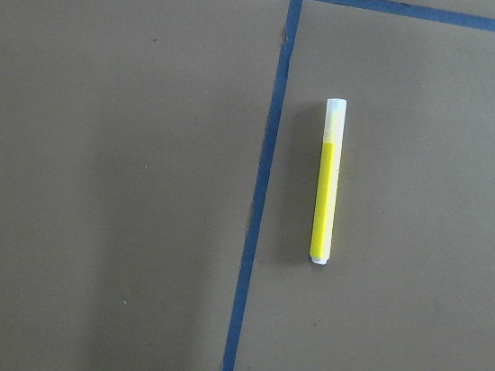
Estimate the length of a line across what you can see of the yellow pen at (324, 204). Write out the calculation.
Actual size ≈ 13.1 cm
Edges: (318, 263), (337, 99)
Apparent size = √((337 − 318)² + (263 − 99)²) = 165 px
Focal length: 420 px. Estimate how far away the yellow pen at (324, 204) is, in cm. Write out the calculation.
Distance = focal length × actual size / apparent size = 420 × 13.1 / 165 = 33.3 cm
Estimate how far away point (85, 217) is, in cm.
34.7
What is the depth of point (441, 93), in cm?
34.0
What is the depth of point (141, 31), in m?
0.346
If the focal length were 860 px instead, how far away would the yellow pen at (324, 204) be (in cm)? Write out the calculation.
Distance = focal length × actual size / apparent size = 860 × 13.1 / 165 = 68.3 cm
